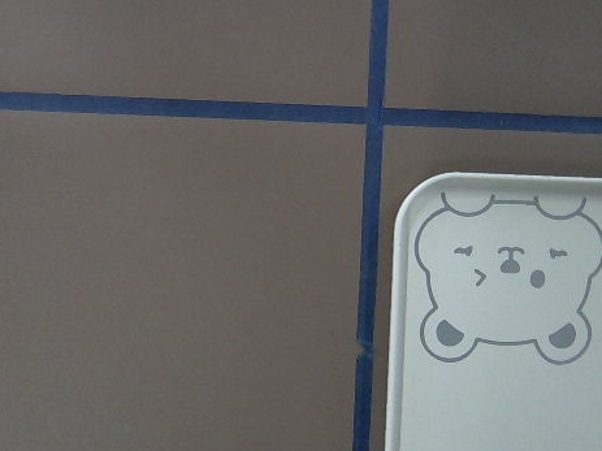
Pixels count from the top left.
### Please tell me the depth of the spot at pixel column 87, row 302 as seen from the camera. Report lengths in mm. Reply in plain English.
From the lens, the spot at pixel column 87, row 302 is about 340 mm away.

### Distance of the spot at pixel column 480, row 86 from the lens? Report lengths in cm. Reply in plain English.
The spot at pixel column 480, row 86 lies at roughly 35.7 cm from the camera.

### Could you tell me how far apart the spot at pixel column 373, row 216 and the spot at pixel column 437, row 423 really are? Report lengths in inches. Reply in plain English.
Taking depth into account, the spot at pixel column 373, row 216 and the spot at pixel column 437, row 423 are 5.0 in apart.

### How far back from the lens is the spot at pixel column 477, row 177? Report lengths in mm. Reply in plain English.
The z-distance from the camera to the spot at pixel column 477, row 177 is 350 mm.

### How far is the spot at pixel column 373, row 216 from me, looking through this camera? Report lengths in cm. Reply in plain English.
The camera is separated from the spot at pixel column 373, row 216 by 35.4 cm.

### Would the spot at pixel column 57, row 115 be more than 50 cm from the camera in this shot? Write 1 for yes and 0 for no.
0

